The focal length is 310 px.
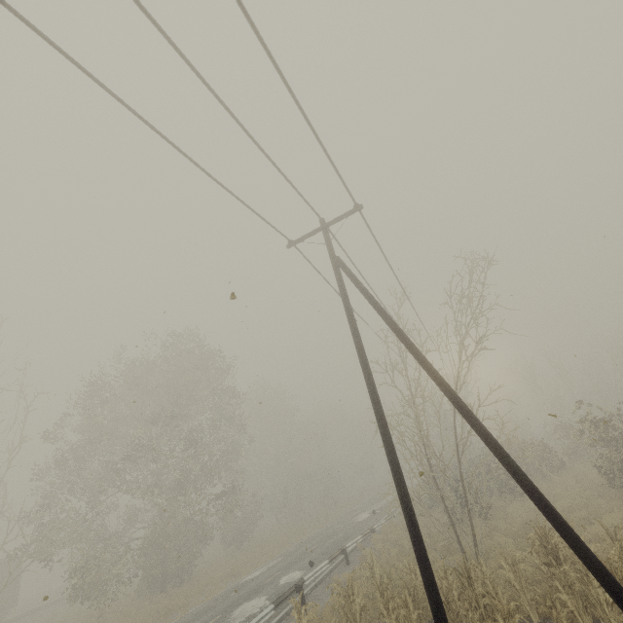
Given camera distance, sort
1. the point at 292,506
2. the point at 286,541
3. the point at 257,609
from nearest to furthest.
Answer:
the point at 257,609, the point at 286,541, the point at 292,506

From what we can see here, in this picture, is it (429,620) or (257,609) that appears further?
(257,609)

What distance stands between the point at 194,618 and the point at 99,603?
25.2 ft

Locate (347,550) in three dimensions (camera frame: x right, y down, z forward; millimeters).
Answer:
(2046, 13761, 17938)

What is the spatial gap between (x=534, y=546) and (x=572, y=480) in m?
15.2

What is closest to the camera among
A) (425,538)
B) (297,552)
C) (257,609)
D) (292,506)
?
(257,609)

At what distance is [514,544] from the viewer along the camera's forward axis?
11906mm

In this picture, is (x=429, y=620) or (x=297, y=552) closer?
(x=429, y=620)

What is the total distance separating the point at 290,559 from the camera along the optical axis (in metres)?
20.9

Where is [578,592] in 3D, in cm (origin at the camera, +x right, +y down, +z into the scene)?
(690, 725, 805)

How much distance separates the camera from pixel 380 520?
2530 cm

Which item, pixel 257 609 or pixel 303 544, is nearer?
pixel 257 609

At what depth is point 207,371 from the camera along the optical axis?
1025 inches

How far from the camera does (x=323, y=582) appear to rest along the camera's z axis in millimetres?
15359

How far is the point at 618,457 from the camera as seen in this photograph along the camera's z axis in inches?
591

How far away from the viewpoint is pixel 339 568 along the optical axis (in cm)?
1686

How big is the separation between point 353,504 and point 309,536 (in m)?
15.5

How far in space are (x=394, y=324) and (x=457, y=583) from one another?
7.33 meters

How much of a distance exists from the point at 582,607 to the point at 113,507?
97.5 ft
